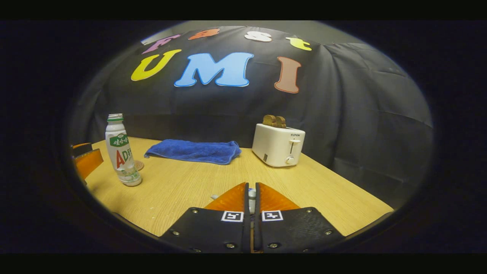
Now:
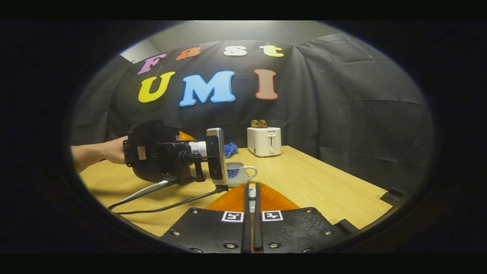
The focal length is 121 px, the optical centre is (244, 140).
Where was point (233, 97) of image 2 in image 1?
[245, 82]
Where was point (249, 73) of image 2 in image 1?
[271, 59]
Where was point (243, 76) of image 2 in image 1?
[263, 61]
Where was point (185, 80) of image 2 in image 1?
[190, 57]
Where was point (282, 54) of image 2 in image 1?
[310, 48]
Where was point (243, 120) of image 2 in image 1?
[251, 113]
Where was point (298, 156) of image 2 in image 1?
[318, 171]
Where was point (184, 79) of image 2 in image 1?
[189, 56]
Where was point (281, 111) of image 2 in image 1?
[298, 109]
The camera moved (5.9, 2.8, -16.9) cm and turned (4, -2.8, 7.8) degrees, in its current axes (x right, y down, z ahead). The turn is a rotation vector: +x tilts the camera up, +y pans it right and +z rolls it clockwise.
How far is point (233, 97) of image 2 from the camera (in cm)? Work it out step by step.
In image 1: (245, 82)
Lens distortion: too large to triangulate
Estimated depth ~ 71.1 cm
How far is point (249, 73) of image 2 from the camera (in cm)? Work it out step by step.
In image 1: (271, 59)
Lens distortion: too large to triangulate
Estimated depth ~ 70.1 cm
